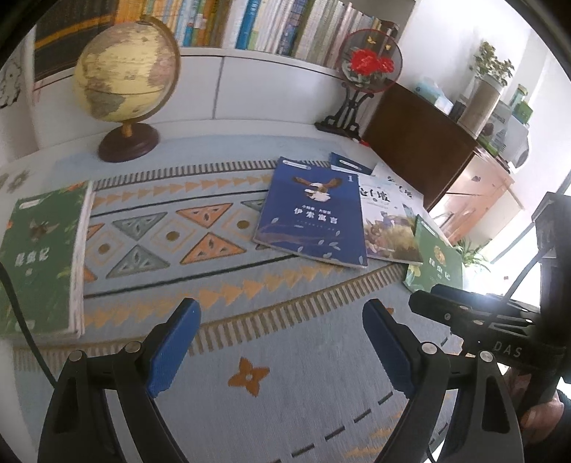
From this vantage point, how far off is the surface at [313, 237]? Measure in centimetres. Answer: ~32.6 cm
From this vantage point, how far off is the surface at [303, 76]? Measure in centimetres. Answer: ~49.6 cm
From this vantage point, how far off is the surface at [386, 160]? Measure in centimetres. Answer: ~67.1 cm
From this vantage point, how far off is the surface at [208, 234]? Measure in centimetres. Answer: ~28.7 cm
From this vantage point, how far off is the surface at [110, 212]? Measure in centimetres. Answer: ~25.7 cm
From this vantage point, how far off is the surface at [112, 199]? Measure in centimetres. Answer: ~27.2 cm
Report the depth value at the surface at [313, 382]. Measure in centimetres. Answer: ~20.4 cm
